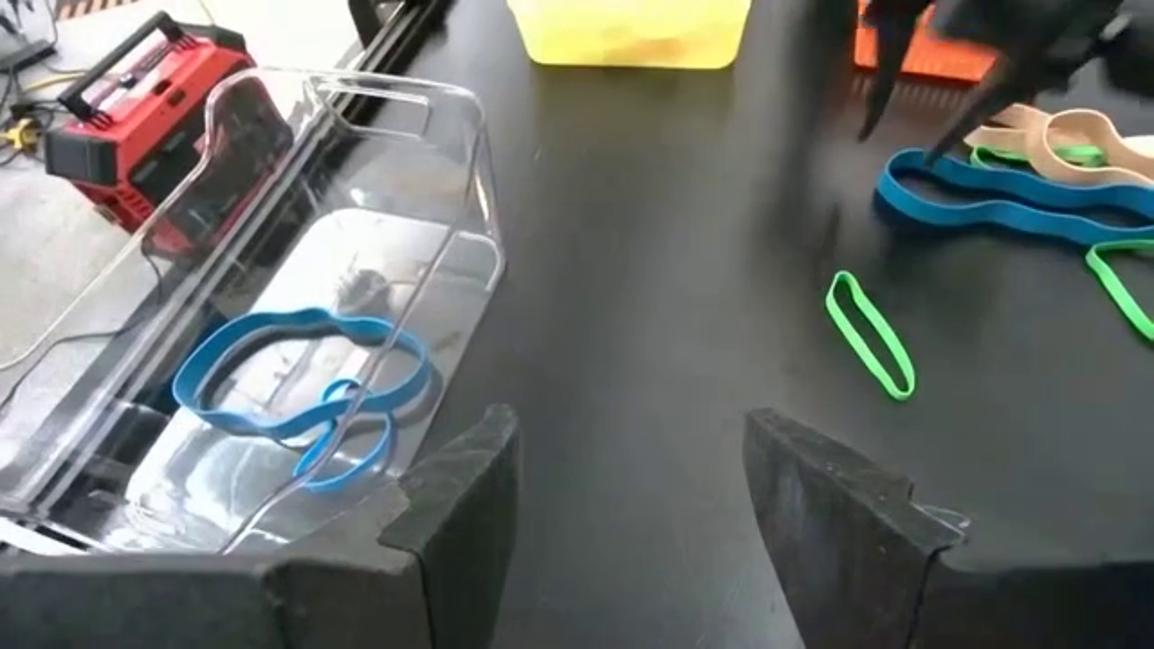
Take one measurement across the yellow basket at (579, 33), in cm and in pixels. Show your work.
True size ~ 17.0 cm
Opposite edges: (522, 34), (741, 34)
Apparent size = 741 - 522 = 219 px
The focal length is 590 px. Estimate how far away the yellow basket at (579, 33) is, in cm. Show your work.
Depth = focal length * true size / apparent size = 590 * 17.0 / 219 = 45.8 cm
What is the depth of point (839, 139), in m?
0.40
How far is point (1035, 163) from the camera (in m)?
0.36
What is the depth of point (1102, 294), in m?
0.32
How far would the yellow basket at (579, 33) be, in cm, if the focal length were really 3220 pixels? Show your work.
Depth = focal length * true size / apparent size = 3220 * 17.0 / 219 = 250.0 cm
